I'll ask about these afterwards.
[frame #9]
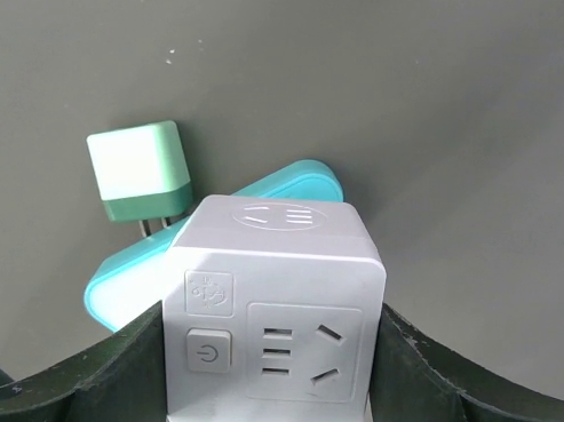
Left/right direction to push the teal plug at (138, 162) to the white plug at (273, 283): right.
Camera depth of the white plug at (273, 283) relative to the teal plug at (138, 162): closer.
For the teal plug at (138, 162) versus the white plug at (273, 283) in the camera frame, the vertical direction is up.
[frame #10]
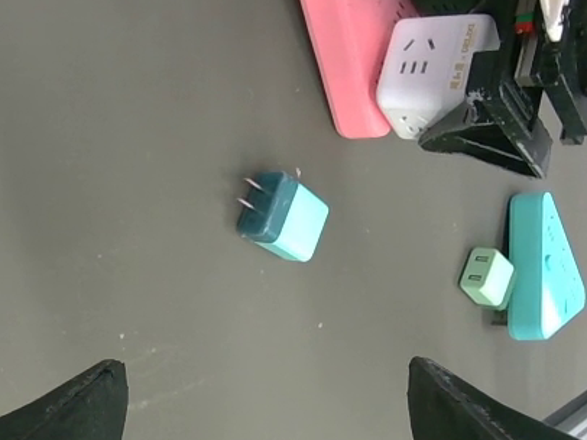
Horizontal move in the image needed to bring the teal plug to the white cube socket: right.
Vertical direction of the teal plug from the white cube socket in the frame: down
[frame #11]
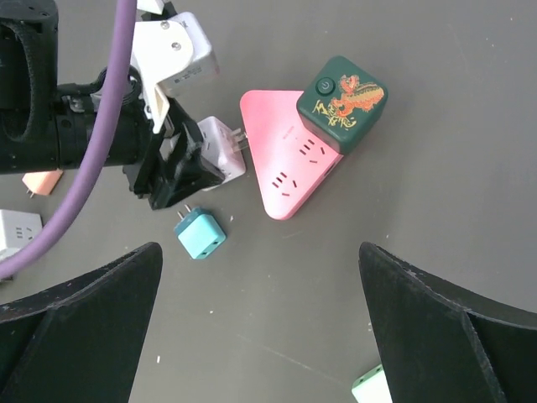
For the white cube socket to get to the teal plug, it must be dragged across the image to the right.
